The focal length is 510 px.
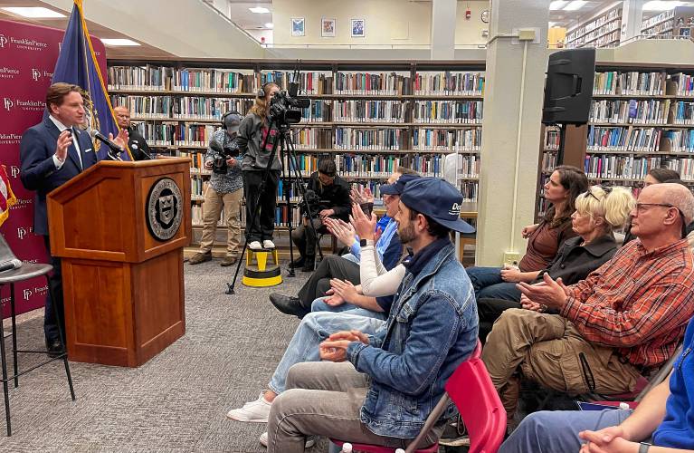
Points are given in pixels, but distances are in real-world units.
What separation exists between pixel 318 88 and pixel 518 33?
99.4 inches

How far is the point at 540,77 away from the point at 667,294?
2901mm

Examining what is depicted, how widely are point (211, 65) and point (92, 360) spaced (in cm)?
410

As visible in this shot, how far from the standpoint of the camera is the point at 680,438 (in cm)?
131

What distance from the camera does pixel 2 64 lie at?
3480mm

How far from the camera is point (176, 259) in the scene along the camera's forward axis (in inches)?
133

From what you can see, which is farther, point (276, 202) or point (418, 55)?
point (418, 55)

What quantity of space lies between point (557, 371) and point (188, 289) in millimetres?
3431

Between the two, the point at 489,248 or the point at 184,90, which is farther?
the point at 184,90

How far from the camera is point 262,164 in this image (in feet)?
16.5

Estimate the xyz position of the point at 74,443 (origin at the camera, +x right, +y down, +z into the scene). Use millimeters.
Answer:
(-1213, 965, 2283)

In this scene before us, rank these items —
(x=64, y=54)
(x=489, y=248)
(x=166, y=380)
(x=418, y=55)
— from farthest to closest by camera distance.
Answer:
(x=418, y=55), (x=489, y=248), (x=64, y=54), (x=166, y=380)

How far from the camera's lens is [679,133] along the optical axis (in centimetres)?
580

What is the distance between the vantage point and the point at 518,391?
2320mm

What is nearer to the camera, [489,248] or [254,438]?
[254,438]

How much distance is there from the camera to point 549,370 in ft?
7.02

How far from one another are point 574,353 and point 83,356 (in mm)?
2702

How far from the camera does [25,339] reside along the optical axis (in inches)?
137

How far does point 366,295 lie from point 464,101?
4.17 m

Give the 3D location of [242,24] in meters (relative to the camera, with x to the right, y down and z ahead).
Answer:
(-3.62, -6.95, 17.69)

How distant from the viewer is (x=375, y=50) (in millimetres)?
12289

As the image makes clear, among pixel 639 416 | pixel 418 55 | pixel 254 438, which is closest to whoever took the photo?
pixel 639 416

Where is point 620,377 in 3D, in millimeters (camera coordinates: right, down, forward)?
(1096, 604, 2057)
